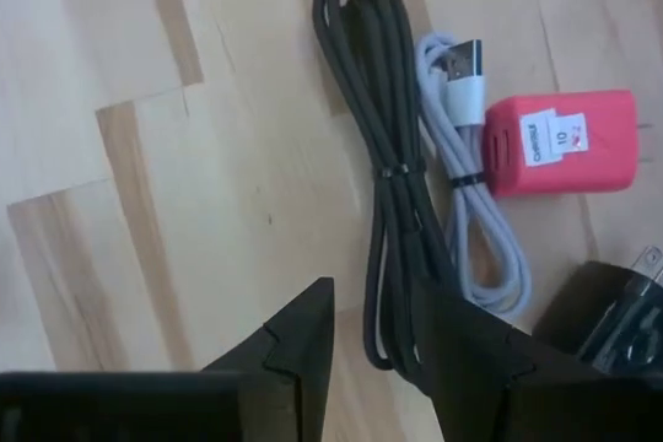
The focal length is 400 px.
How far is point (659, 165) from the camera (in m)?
0.159
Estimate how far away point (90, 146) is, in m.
0.153
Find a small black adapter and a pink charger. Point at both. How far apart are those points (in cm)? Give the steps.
Small black adapter: at (618, 321), depth ≈ 12.9 cm
Pink charger: at (560, 136), depth ≈ 12.4 cm
Difference in the image plane ≈ 6.3 cm
Depth difference = 12.9 − 12.4 = 0.5 cm
Straight-line distance = √(difference in the image plane² + depth difference²) = √(6.3² + 0.5²) = 6.3 cm
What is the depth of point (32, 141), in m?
0.152
